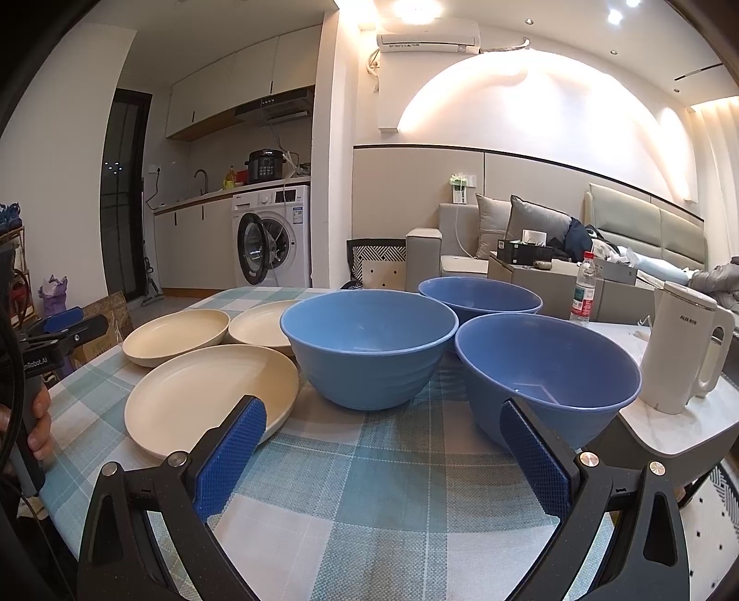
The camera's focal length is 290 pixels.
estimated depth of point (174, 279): 85 in.
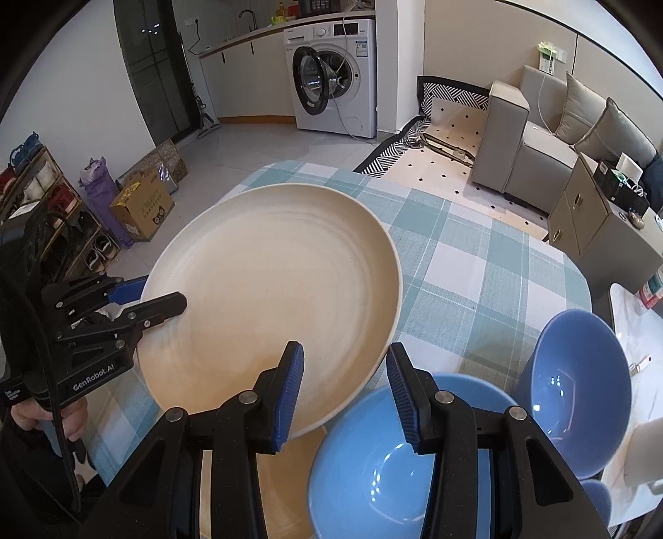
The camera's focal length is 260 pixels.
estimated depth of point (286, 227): 8 in.
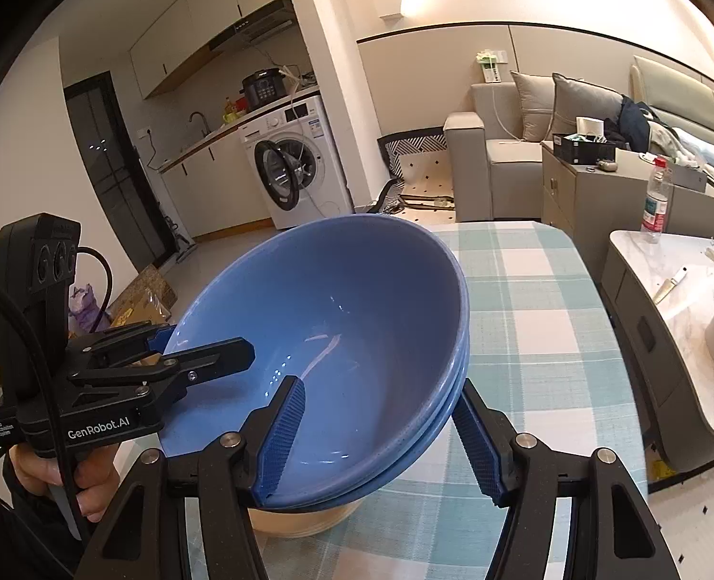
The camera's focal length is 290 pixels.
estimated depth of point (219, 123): 85 in.
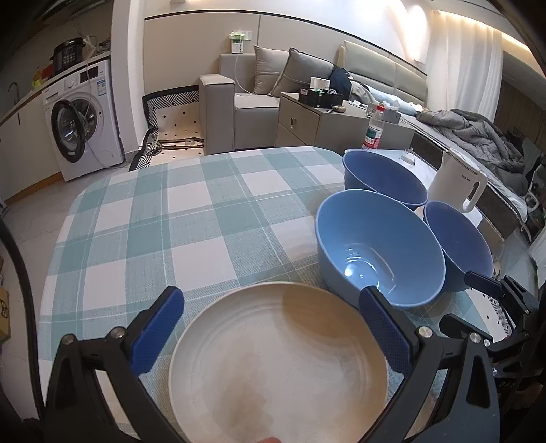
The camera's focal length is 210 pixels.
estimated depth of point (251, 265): 10 in.
